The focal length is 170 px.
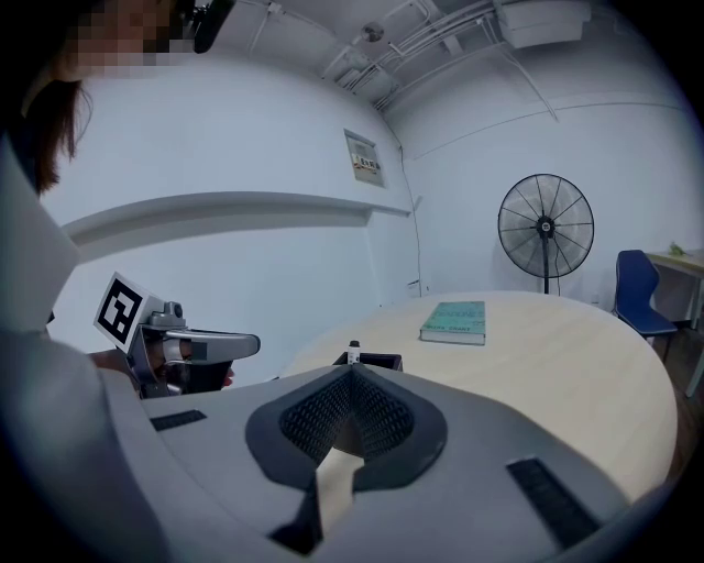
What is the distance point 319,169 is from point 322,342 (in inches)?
41.92

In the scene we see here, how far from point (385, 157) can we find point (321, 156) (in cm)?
88.7

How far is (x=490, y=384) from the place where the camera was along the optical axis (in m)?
0.214

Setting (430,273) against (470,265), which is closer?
(470,265)

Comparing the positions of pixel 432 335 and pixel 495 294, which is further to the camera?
pixel 495 294

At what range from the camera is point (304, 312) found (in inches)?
40.72

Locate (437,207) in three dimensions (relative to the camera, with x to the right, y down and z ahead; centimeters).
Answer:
(90.1, -80.3, 159.4)

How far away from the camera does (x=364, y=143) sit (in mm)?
1376

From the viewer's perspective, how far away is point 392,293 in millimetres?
1543

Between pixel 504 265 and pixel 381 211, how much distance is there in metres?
1.280

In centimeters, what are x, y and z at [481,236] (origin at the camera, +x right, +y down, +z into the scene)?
(123.6, -43.4, 135.1)

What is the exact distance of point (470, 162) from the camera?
4.028 ft

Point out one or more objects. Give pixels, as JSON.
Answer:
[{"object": "standing fan", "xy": [546, 227]}, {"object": "holder", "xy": [370, 361]}]

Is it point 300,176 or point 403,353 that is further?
point 300,176

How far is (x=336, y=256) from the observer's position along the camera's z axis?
122.4 cm

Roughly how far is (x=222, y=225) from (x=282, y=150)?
1.888 feet

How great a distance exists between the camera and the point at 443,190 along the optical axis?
1.497m

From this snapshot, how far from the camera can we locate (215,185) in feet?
1.928
